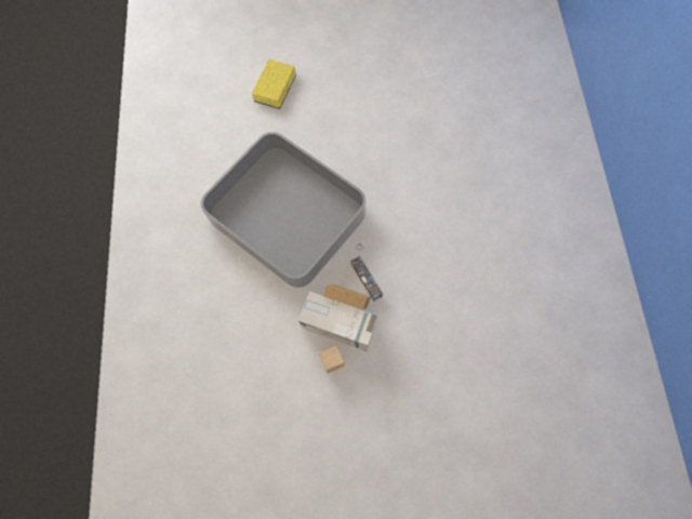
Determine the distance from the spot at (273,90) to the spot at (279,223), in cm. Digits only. 30.3
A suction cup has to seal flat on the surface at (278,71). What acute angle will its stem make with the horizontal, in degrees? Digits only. 90
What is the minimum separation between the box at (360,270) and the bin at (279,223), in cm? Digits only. 3.8
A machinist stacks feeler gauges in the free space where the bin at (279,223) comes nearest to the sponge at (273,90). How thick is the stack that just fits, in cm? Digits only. 9.3
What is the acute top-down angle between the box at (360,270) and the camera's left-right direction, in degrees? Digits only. 61
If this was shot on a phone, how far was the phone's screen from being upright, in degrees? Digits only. 70
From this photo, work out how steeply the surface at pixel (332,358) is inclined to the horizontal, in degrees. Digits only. 0
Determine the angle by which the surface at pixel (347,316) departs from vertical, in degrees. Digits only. 90
